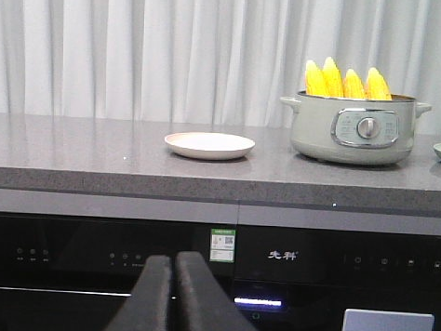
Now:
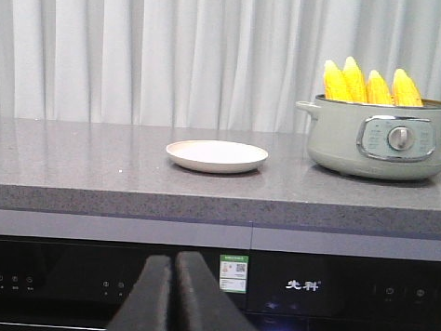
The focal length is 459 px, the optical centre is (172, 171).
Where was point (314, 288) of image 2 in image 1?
[292, 258]
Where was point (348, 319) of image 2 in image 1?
[322, 285]
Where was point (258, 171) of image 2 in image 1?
[245, 158]
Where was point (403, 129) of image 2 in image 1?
[370, 120]
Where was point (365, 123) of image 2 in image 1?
[338, 115]
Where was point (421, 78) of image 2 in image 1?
[399, 75]
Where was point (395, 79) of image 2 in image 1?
[369, 76]
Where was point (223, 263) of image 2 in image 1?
[214, 236]
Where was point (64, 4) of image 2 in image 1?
[71, 8]
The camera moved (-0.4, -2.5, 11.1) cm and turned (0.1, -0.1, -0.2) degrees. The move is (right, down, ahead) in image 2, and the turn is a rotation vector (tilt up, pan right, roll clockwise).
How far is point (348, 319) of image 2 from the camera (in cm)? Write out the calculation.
Same point in image 1: (322, 285)
Lens distortion: small
Corrected for the turn = (322, 285) rotated by (-0.1, 0.1, 0.2) degrees = (323, 286)
Parallax in y = 286 - 319 = -33 px
Pixels from centre = 286 - 171 = 115 px
Depth = (focal length · move down - pixels from centre · move ahead) / parallax = (459 · (-2.5) - 115 · 11.1) / (-33) = (-1147.5 - 1276.5) / (-33) = -2424 / (-33) = 73.5 cm
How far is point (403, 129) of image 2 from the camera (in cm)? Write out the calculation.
Same point in image 1: (370, 120)
Lens distortion: small
Corrected for the turn = (370, 120) rotated by (-0.1, 0.1, 0.2) degrees = (371, 121)
Parallax in x = 371 - 403 = -32 px
Pixels from centre = 371 - 172 = 199 px
Depth = (focal length · move right - pixels from centre · move ahead) / parallax = (459 · (-0.4) - 199 · 11.1) / (-32) = (-183.6 - 2208.9) / (-32) = -2392.5 / (-32) = 74.8 cm
